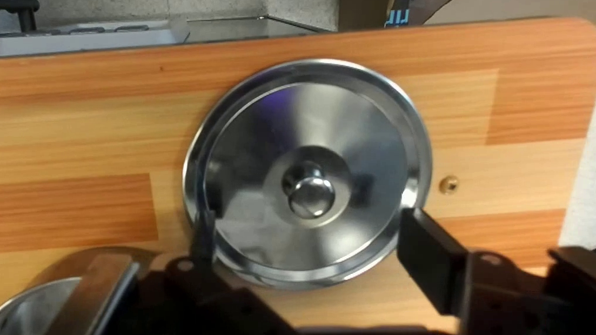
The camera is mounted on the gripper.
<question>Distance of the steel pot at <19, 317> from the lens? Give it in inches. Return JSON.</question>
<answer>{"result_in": 7}</answer>
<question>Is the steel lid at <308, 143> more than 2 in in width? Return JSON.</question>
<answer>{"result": true}</answer>
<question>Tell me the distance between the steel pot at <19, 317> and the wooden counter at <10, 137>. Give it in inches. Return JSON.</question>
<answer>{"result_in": 3}</answer>
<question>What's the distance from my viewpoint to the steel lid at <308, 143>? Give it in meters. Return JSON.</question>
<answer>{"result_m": 0.16}</answer>
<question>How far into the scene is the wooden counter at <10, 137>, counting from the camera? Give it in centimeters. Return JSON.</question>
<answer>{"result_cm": 16}</answer>
